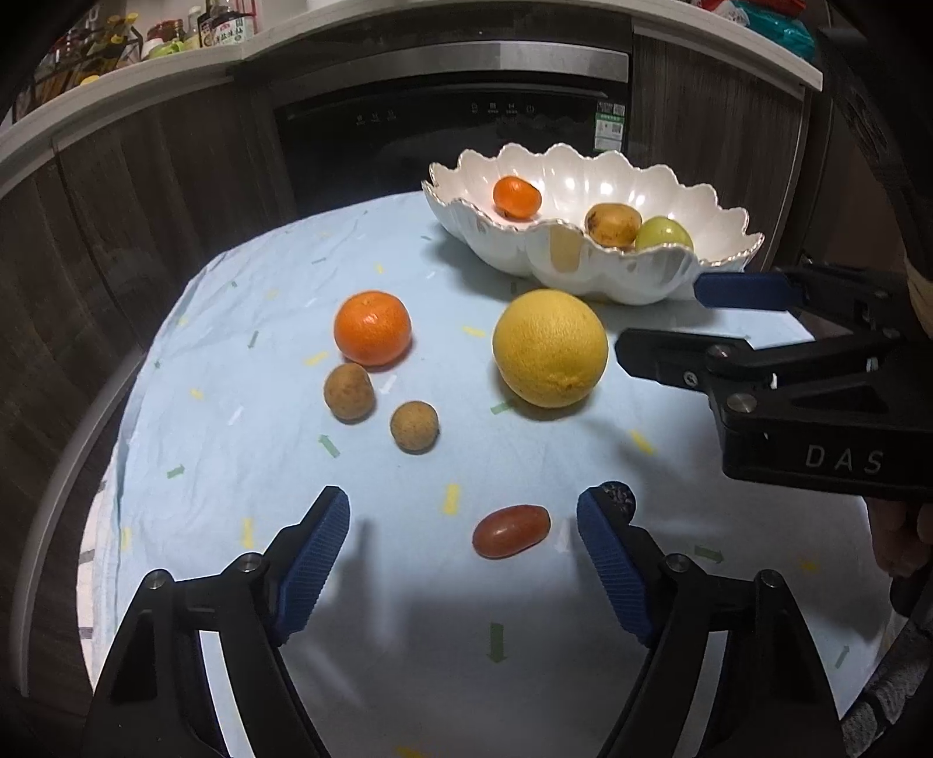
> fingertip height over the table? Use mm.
17 mm
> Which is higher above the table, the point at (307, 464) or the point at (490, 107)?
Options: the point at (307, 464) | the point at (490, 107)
the point at (490, 107)
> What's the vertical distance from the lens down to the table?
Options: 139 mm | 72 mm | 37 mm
139 mm
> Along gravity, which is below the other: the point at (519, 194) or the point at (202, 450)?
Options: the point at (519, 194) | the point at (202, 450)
the point at (202, 450)
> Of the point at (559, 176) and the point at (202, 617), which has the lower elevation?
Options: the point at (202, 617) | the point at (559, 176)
the point at (559, 176)
